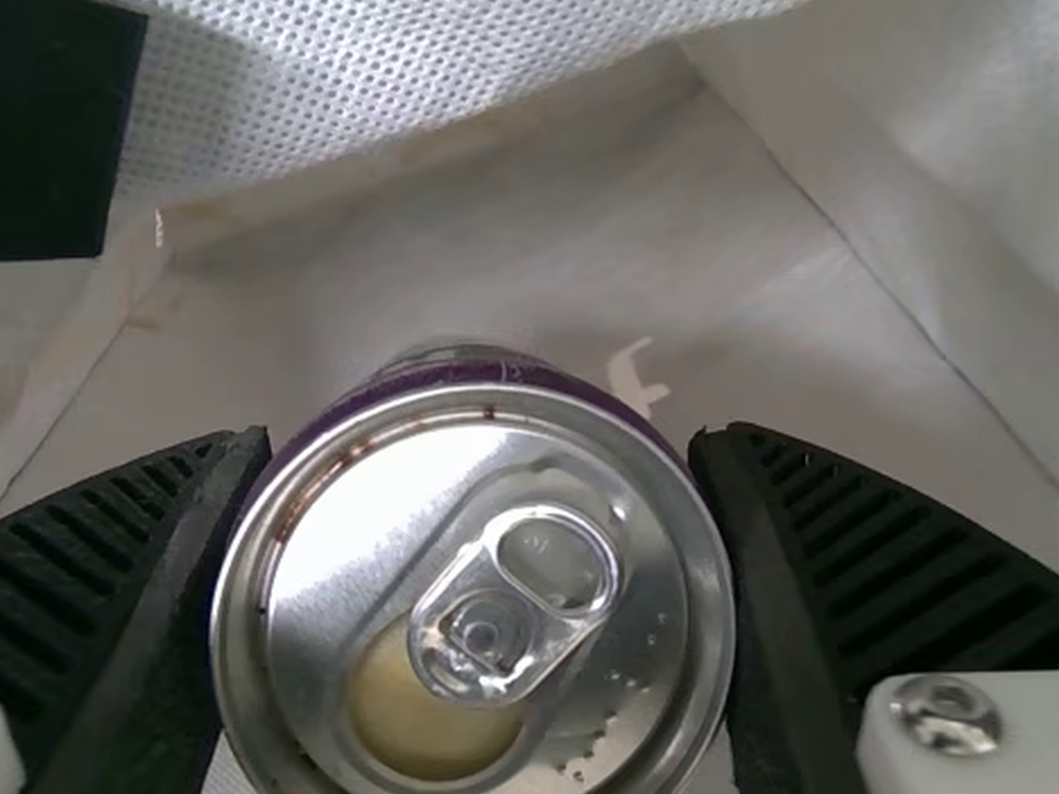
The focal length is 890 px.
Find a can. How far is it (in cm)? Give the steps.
Pixel: (474, 605)
Edge pixels: (254, 495), (698, 762)
Size in the image = √((698 − 254)² + (762 − 495)²) = 518 px
Actual size ≈ 5.5 cm
Depth = focal length × actual size ÷ size in the image = 890 × 5.5 ÷ 518 = 9.4 cm
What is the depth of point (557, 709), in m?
0.096
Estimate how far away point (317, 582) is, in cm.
9.4
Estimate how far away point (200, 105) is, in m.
0.094
